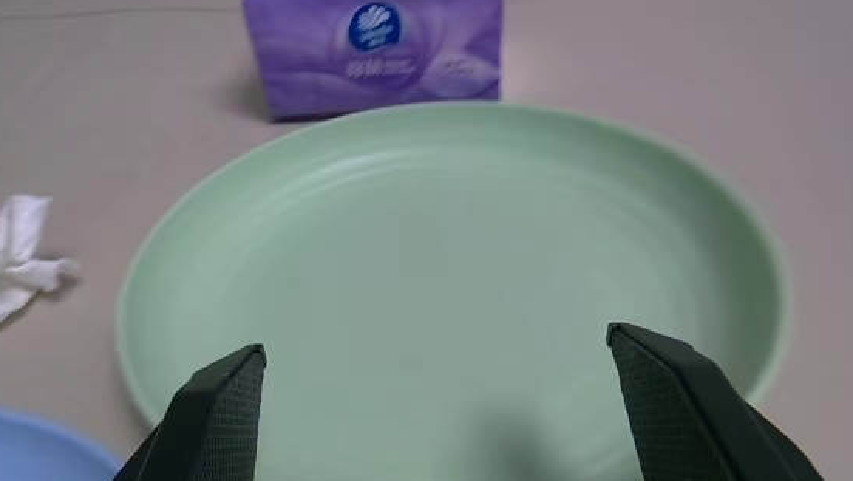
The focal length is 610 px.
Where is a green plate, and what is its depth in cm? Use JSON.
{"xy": [445, 310], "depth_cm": 21.1}
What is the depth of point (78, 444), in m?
0.154
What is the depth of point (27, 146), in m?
0.338
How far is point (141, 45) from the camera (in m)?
0.469
